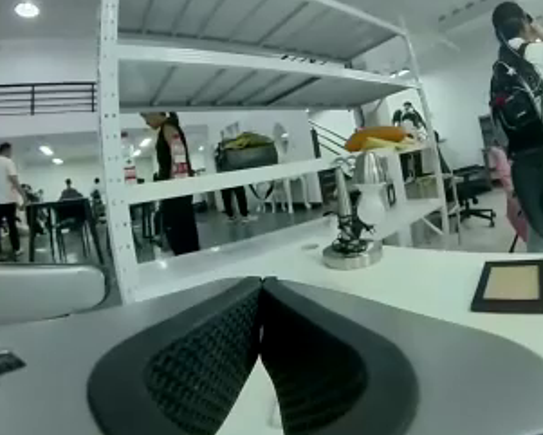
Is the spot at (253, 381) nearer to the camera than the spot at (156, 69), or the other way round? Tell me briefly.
the spot at (253, 381)
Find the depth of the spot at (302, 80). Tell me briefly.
It's 122.9 cm away.
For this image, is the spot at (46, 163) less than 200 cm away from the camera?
No.
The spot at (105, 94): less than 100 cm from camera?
Yes.
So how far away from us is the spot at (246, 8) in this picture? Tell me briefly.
The depth is 106.2 cm.
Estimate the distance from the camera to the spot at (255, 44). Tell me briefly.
148.3 cm or so.
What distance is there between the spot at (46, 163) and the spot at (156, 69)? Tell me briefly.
Somewhere around 607.9 cm.
